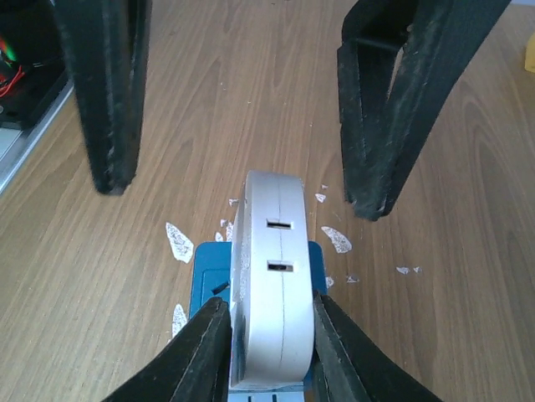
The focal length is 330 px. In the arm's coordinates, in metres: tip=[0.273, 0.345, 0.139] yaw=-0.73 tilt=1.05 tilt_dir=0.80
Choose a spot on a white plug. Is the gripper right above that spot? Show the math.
White plug: pixel (271, 276)
Going straight down, the gripper lands at: (270, 314)
Gap right in the picture ≈ 0.000 m
Gap up in the picture ≈ 0.005 m
Picture right, in the arm's axes = (cos(yaw), sin(yaw)) = (cos(-0.73), sin(-0.73)) = (0.745, -0.667)
Picture up, in the arm's axes = (-sin(yaw), cos(yaw)) = (0.667, 0.745)
Move = gap right × picture right + gap up × picture up = 0.000 × (0.745, -0.667) + 0.005 × (0.667, 0.745) = (0.003, 0.004) m
Target = tip + move = (0.273, 0.345) + (0.003, 0.004) = (0.276, 0.349) m
Length of the move = √(0.003² + 0.004²) = 0.005 m
Lined up (within 0.02 m)? 0.005 < 0.02, so yes
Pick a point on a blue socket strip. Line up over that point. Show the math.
Blue socket strip: pixel (210, 264)
Going straight down, the gripper lands at: (270, 314)
Gap right in the picture ≈ -0.024 m
Gap up in the picture ≈ 0.032 m
Picture right, in the arm's axes = (cos(yaw), sin(yaw)) = (cos(-0.73), sin(-0.73)) = (0.745, -0.667)
Picture up, in the arm's axes = (-sin(yaw), cos(yaw)) = (0.667, 0.745)
Move = gap right × picture right + gap up × picture up = -0.024 × (0.745, -0.667) + 0.032 × (0.667, 0.745) = (0.003, 0.040) m
Target = tip + move = (0.273, 0.345) + (0.003, 0.040) = (0.276, 0.385) m
Length of the move = √(0.003² + 0.040²) = 0.040 m
Lined up before moving (within 0.02 m)? 0.040 ≥ 0.02, so no
